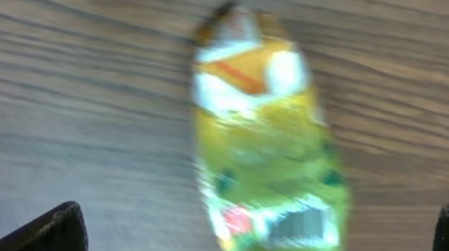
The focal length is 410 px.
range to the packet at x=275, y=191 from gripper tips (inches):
3.1
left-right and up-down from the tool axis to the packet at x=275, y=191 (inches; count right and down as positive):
[0.3, 1.8]
